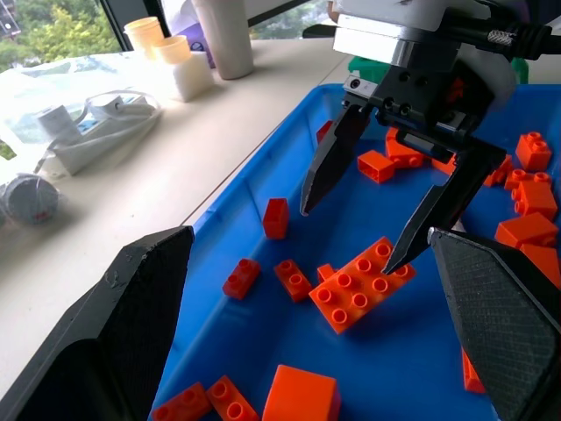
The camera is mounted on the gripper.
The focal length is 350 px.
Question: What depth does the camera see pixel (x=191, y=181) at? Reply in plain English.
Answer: About 38.8 centimetres from the camera.

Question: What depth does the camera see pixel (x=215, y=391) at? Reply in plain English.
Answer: About 18.9 centimetres from the camera.

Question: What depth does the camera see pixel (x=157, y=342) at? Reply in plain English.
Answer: About 7.3 centimetres from the camera.

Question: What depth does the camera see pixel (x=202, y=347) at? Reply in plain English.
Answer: About 22.2 centimetres from the camera.

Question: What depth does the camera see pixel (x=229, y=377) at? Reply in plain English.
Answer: About 20.5 centimetres from the camera.

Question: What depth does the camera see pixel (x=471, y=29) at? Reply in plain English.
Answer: About 12.4 centimetres from the camera.

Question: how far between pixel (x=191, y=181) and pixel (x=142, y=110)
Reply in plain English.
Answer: Around 20.0 centimetres.

